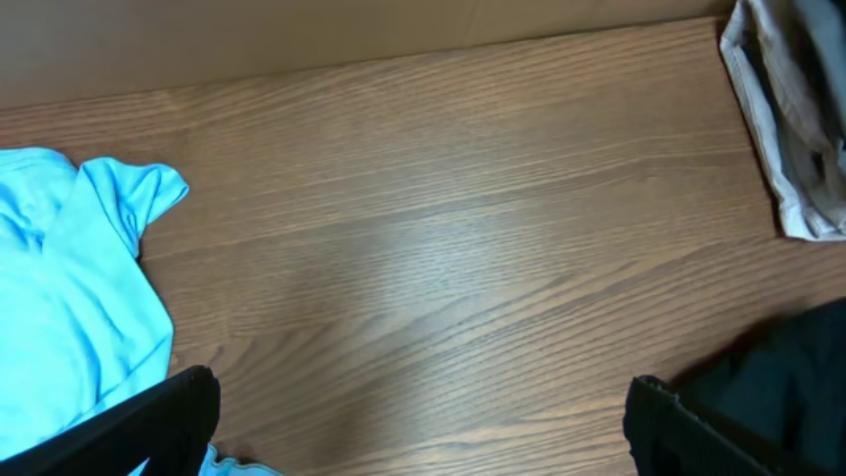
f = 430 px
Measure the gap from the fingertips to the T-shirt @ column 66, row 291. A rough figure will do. Distance is 0.40 metres.
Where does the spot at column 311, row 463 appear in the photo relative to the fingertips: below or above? The spot at column 311, row 463 appears below the fingertips in the photo.
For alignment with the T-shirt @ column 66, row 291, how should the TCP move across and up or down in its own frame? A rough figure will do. Move the gripper 0.30 metres to the left and 0.12 metres down.
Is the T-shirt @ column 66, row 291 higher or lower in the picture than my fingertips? In the picture, the T-shirt @ column 66, row 291 appears higher than the fingertips.
